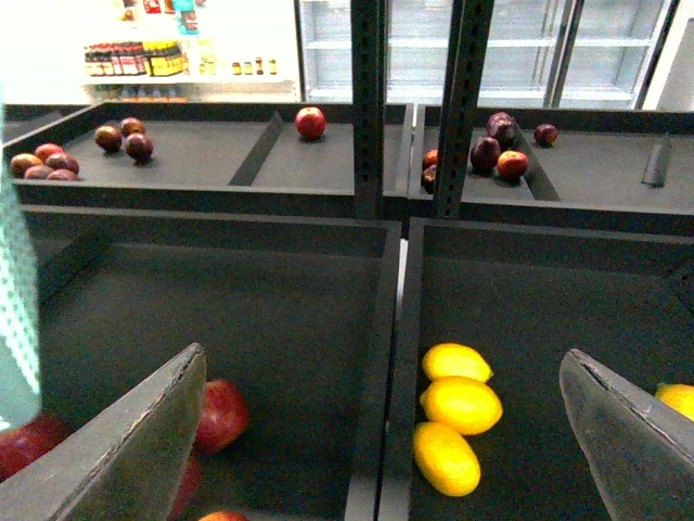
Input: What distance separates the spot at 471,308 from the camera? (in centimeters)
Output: 71 cm.
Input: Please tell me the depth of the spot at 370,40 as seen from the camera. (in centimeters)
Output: 68 cm.
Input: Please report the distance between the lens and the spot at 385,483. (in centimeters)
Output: 42 cm.
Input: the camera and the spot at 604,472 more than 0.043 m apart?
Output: Yes.
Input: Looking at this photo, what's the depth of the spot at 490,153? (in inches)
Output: 45 in.
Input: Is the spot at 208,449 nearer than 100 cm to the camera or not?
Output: Yes.
